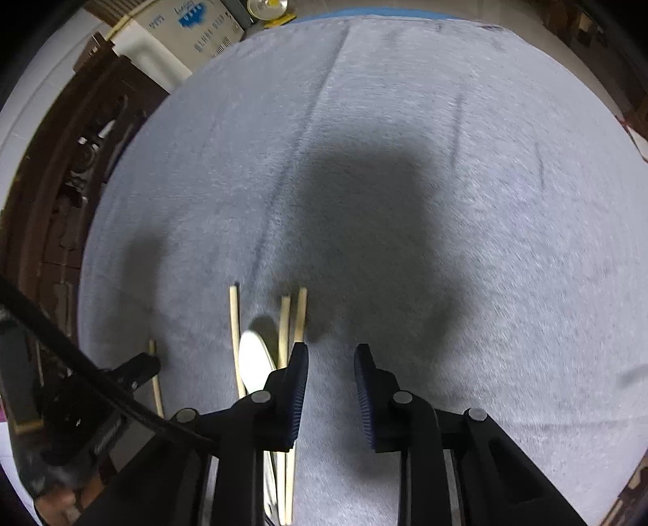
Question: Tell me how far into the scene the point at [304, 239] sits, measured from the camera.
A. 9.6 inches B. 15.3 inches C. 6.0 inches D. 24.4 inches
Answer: C. 6.0 inches

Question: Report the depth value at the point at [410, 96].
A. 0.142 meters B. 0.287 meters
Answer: A. 0.142 meters

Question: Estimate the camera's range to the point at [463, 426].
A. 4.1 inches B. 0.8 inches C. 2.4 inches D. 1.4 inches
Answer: C. 2.4 inches

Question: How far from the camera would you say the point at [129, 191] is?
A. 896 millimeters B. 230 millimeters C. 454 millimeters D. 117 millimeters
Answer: B. 230 millimeters

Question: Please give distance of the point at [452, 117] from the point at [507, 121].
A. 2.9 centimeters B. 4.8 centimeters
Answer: B. 4.8 centimeters

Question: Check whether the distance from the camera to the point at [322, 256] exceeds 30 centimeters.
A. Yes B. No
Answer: B. No

